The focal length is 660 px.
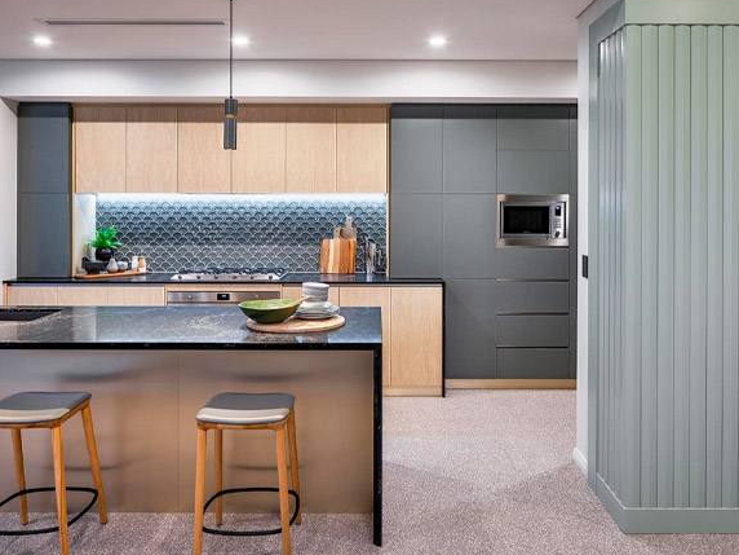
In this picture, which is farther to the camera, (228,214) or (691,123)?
(228,214)

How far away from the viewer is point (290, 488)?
9.76ft

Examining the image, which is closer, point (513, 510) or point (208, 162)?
point (513, 510)

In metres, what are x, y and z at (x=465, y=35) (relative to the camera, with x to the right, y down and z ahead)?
(0.62, -1.56, 4.23)

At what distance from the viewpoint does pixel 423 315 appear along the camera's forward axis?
5060mm

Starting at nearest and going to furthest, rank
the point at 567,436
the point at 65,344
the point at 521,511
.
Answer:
the point at 65,344
the point at 521,511
the point at 567,436

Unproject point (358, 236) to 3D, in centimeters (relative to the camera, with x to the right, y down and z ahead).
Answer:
(-10, -36, 567)

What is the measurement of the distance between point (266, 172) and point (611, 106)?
2.94 meters

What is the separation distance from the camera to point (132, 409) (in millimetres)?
2925

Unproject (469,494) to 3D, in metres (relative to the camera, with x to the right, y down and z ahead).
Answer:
(0.49, 1.06, 3.22)

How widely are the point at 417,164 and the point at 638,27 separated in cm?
251

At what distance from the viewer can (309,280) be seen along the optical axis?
515 centimetres

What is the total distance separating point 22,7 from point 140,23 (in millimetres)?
632

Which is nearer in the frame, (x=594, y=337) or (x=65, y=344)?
(x=65, y=344)

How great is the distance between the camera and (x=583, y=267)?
3479 mm

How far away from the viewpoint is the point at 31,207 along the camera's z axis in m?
5.17

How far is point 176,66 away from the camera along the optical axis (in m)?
4.91

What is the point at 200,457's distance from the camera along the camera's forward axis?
243 centimetres

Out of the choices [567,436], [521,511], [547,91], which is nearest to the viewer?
[521,511]

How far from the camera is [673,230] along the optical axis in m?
2.84

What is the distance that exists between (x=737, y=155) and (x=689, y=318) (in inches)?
28.6

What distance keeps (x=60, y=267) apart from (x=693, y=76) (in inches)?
180

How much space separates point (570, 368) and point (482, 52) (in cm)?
254
